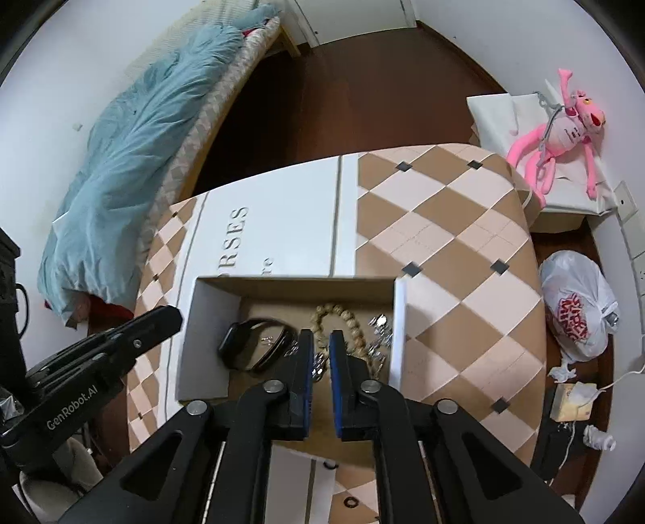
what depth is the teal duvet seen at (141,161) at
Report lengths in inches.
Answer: 15.7
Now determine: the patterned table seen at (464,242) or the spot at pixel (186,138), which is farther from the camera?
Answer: spot at pixel (186,138)
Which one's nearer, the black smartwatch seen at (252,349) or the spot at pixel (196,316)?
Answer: spot at pixel (196,316)
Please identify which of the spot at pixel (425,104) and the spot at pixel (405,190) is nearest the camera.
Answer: spot at pixel (405,190)
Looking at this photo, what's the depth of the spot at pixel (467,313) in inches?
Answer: 7.1
